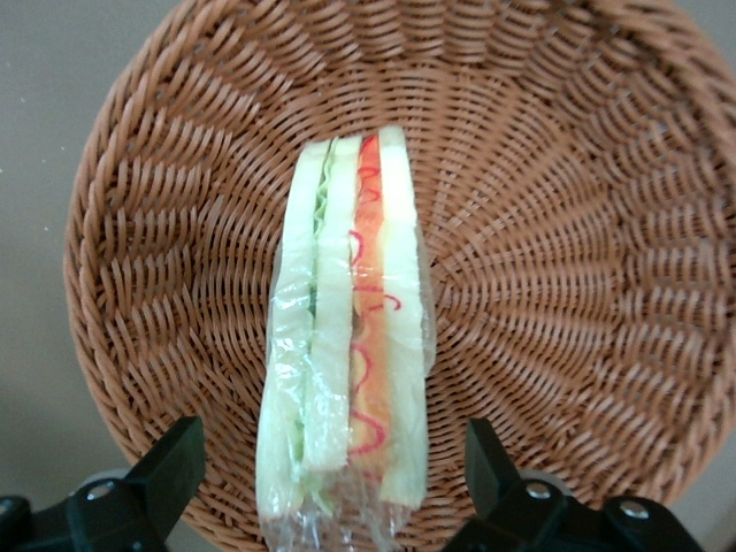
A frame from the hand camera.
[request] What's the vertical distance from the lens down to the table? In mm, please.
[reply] It's 231 millimeters up.
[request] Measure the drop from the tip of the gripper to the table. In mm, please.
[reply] The tips are 81 millimeters up.
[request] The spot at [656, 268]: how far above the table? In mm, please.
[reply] Its height is 22 millimeters.
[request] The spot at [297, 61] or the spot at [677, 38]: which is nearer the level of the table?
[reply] It's the spot at [297, 61].
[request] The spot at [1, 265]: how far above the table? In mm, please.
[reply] It's 0 millimeters up.
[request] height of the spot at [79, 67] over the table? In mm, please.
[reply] Its height is 0 millimeters.
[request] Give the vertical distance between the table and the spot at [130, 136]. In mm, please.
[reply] Its height is 47 millimeters.
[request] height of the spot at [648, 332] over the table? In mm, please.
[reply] Its height is 22 millimeters.
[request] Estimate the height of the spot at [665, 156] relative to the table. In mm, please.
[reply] Its height is 35 millimeters.
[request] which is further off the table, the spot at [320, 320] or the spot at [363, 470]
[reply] It's the spot at [363, 470].
